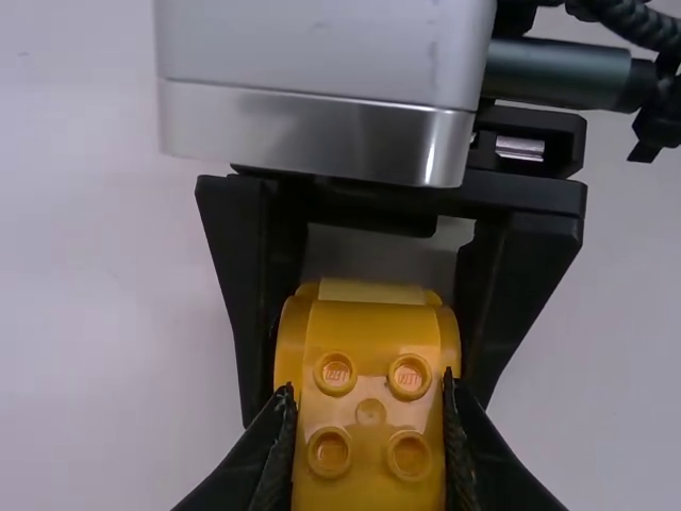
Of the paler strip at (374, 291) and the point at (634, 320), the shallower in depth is the paler strip at (374, 291).
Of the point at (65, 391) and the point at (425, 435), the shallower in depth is the point at (425, 435).
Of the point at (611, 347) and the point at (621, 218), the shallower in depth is the point at (611, 347).
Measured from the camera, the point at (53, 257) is 0.167m away.
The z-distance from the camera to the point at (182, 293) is 0.161m.
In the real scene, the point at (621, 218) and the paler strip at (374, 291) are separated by 0.139m, point to point.
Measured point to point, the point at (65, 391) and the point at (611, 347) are 0.199m apart.
